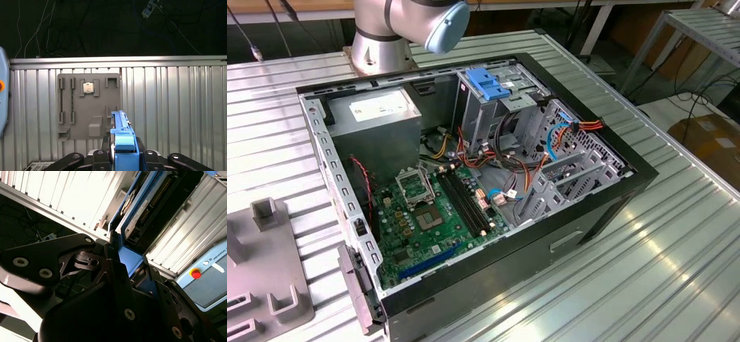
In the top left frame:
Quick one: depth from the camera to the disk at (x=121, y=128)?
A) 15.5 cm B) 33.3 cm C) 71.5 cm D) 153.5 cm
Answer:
A) 15.5 cm
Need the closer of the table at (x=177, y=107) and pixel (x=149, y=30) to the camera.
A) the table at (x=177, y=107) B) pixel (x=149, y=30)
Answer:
A) the table at (x=177, y=107)
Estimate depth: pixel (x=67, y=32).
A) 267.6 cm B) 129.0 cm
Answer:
B) 129.0 cm
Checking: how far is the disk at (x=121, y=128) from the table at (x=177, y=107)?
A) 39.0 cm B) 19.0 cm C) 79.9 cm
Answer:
A) 39.0 cm
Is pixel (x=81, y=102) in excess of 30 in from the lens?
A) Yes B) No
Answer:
B) No
